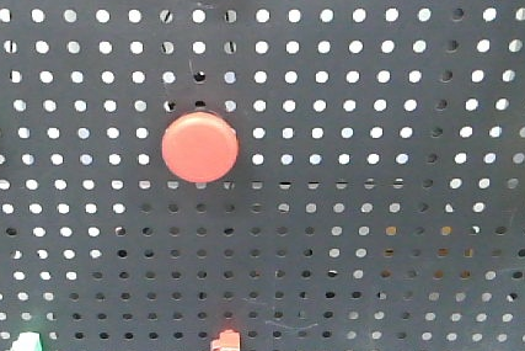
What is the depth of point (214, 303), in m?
0.38
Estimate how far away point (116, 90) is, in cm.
31.6
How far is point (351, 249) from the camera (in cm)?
35.8
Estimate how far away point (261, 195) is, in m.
0.34
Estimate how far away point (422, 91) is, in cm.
31.6
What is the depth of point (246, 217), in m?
0.35
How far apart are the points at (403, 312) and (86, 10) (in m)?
0.26
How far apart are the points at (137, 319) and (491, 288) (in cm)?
22.0
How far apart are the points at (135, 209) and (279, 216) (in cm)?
8.3
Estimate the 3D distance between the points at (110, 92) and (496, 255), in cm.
24.5
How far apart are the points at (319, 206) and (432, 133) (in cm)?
7.3
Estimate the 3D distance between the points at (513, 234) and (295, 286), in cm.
13.1
